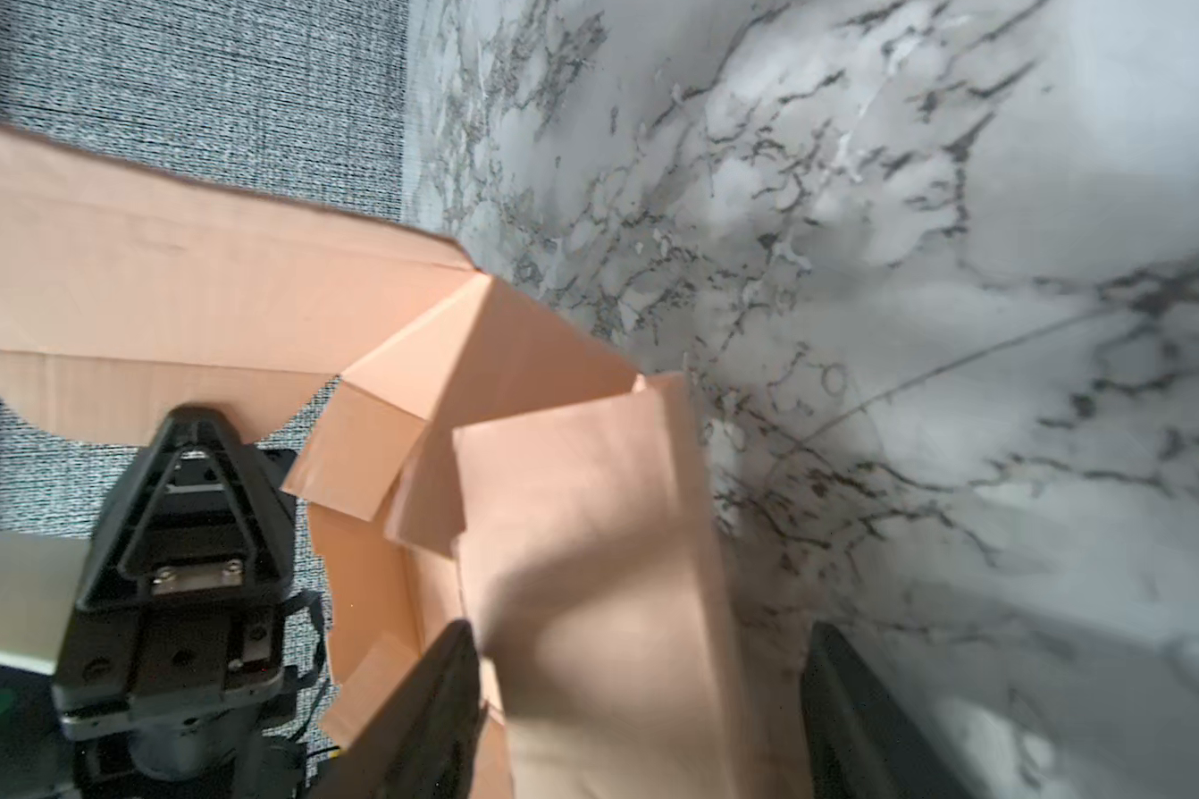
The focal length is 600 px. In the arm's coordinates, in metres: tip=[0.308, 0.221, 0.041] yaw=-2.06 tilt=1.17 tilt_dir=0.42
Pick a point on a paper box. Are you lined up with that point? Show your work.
Paper box: at (75, 294)
Spot straight below the gripper: (649, 663)
Error right in the image ≈ -0.095 m
Error up in the image ≈ 0.061 m
Image right, in the arm's axes = (cos(yaw), sin(yaw)) = (cos(-2.06), sin(-2.06)) = (-0.470, -0.883)
Image up, in the arm's axes = (-sin(yaw), cos(yaw)) = (0.883, -0.470)
Move = error right × image right + error up × image up = -0.095 × (-0.470, -0.883) + 0.061 × (0.883, -0.470) = (0.099, 0.055) m
Target = tip + move = (0.308, 0.221) + (0.099, 0.055) = (0.407, 0.276) m
Length of the move = √(0.099² + 0.055²) = 0.113 m
Lined up (within 0.02 m)? 0.113 ≥ 0.02, so no
